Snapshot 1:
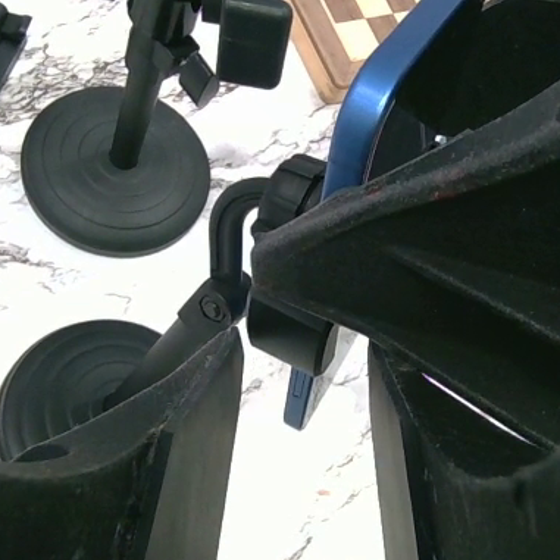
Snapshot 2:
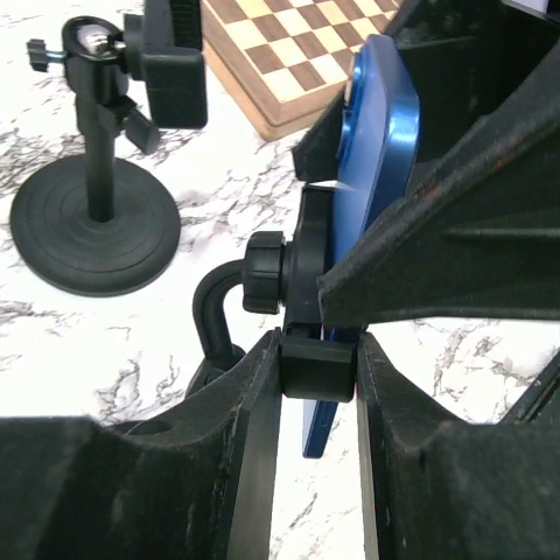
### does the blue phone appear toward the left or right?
right

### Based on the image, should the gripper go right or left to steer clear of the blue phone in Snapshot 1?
left

